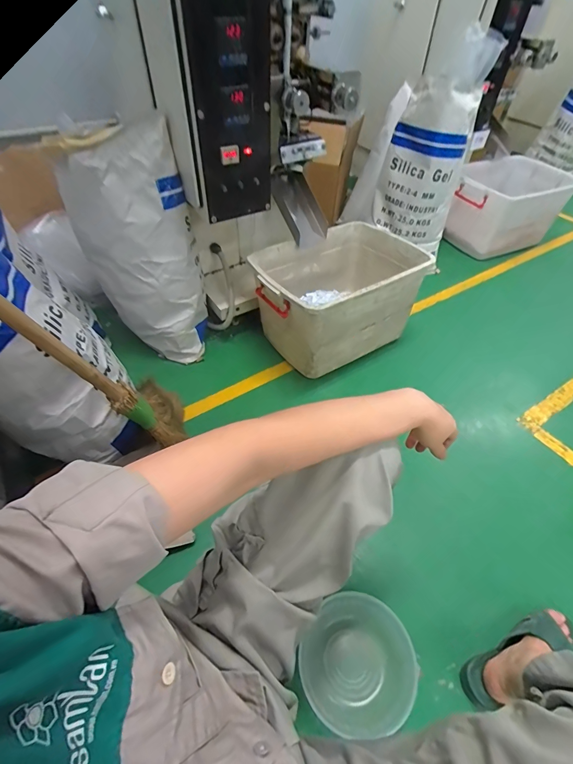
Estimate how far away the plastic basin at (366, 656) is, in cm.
69.5
